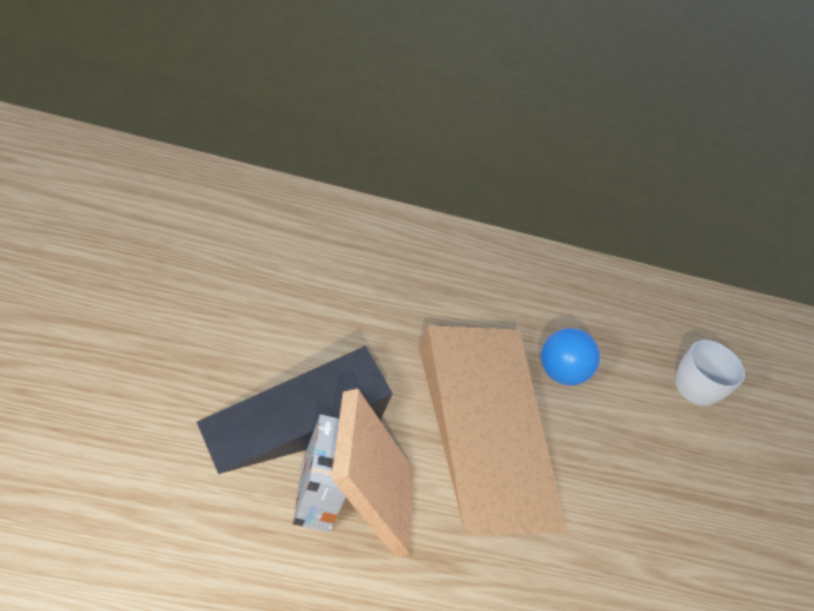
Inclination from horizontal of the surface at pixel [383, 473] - 51°
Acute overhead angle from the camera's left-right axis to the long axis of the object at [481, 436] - 79°
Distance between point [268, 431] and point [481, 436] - 0.195m
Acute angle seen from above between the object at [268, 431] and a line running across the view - 28°
